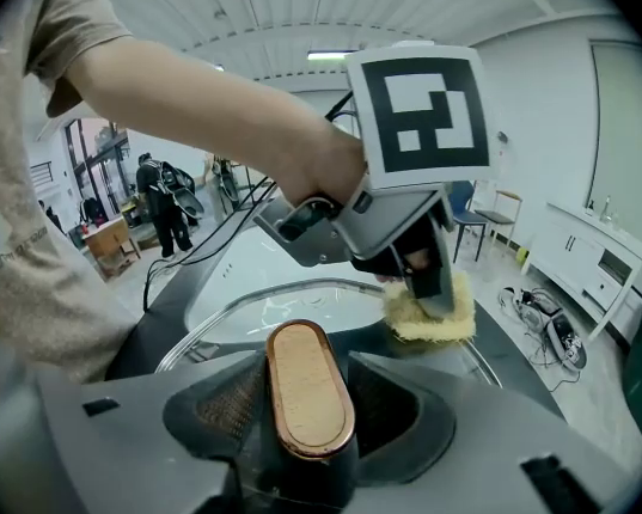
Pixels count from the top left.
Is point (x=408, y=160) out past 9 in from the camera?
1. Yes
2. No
2.
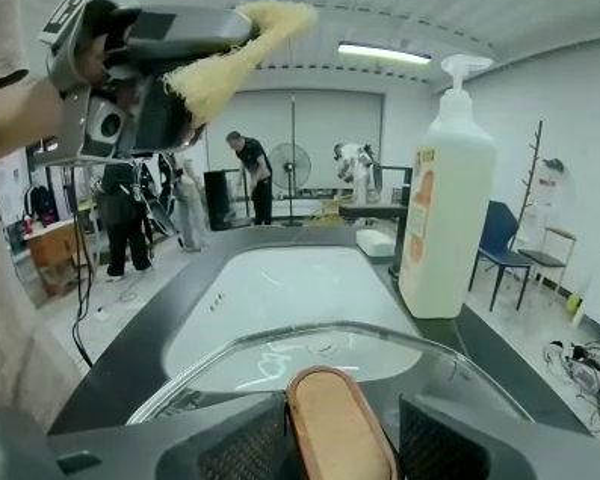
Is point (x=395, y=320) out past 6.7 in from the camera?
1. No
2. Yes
2.
